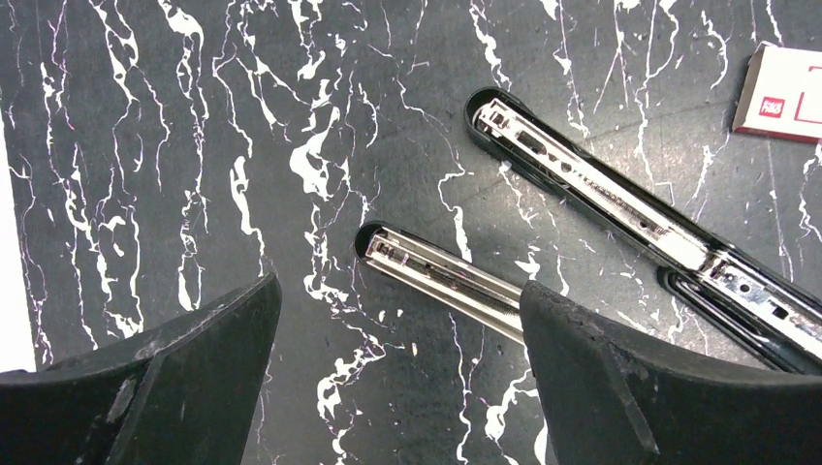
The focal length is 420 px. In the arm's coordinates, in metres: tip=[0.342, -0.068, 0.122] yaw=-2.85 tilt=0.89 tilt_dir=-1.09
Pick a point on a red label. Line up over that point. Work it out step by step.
Red label: at (772, 107)
Where the gripper would land: (433, 268)
Error right in the image ≈ 0.165 m
Error up in the image ≈ 0.081 m
Image right, in the arm's axes = (cos(yaw), sin(yaw)) = (cos(-2.85), sin(-2.85)) = (-0.958, -0.287)
Image up, in the arm's axes = (-sin(yaw), cos(yaw)) = (0.287, -0.958)
Move = error right × image right + error up × image up = 0.165 × (-0.958, -0.287) + 0.081 × (0.287, -0.958) = (-0.135, -0.125) m
Target = tip + move = (0.342, -0.068) + (-0.135, -0.125) = (0.207, -0.193) m
Distance to move = √((-0.135)² + (-0.125)²) = 0.184 m
Lined up before moving (within 0.02 m)? 0.184 ≥ 0.02, so no
